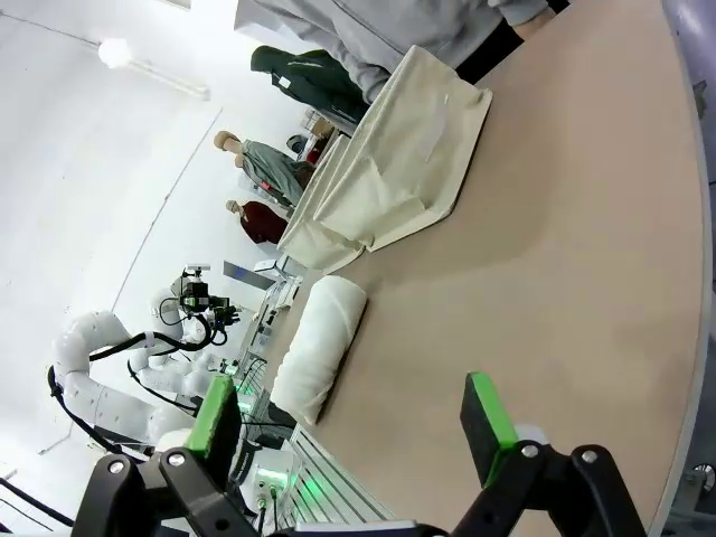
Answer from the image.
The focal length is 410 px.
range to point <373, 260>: 68 centimetres.
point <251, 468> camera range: 94 centimetres.
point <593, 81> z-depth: 30 centimetres.
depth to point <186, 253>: 510 centimetres.
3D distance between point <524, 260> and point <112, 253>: 524 centimetres.
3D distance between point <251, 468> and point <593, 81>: 105 centimetres.
